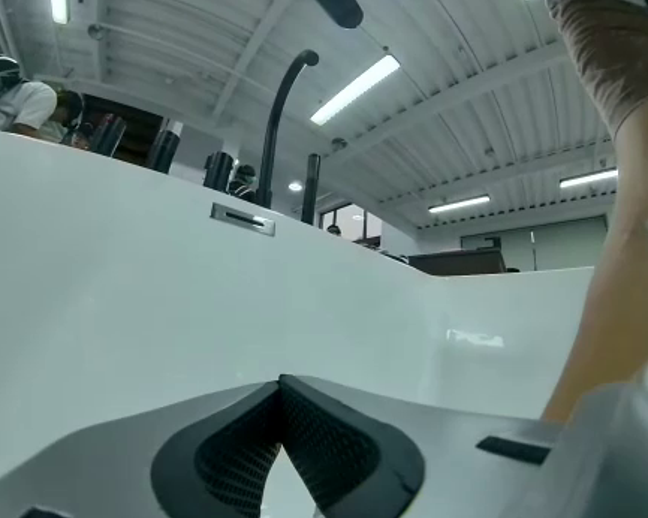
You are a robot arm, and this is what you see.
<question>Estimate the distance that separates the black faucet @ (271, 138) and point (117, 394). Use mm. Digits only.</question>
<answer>511</answer>
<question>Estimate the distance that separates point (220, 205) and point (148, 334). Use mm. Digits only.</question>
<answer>207</answer>
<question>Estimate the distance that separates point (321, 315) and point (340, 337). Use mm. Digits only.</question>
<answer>68</answer>
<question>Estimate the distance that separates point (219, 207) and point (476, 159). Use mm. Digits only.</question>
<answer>4249</answer>
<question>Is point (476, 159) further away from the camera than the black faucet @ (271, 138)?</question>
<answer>Yes.</answer>
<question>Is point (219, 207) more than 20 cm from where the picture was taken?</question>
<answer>Yes.</answer>
